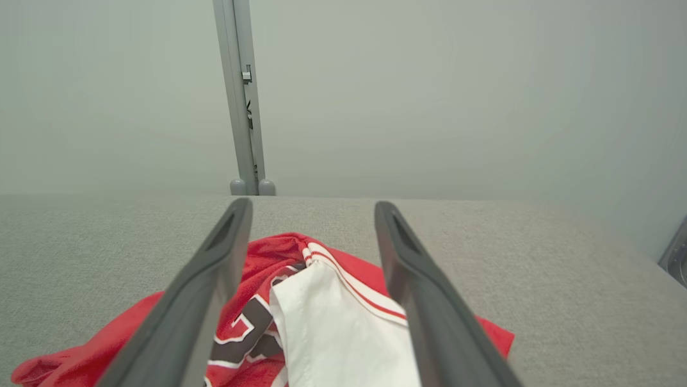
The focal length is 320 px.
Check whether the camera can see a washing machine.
No.
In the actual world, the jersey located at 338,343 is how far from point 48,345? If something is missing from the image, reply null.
22.1 cm.
